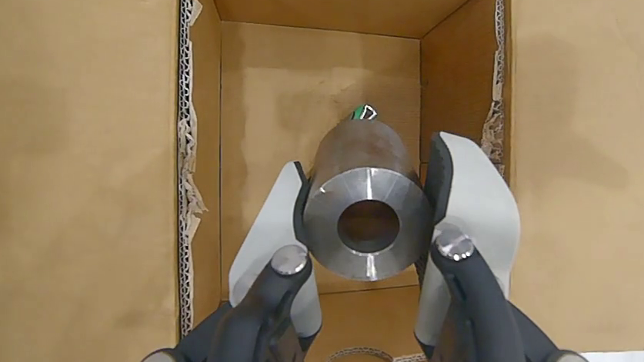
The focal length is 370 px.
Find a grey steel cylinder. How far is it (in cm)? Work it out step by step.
Location: (368, 214)
Opposite edges: (304, 224), (417, 177)
Apparent size = √((417 − 304)² + (224 − 177)²) = 122 px
Actual size ≈ 3.3 cm
Depth = focal length × actual size / apparent size = 370 × 3.3 / 122 = 10.0 cm
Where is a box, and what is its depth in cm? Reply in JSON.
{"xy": [118, 73], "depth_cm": 20.7}
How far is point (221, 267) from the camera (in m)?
0.36
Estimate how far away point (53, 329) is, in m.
0.19
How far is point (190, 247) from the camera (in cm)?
22.9
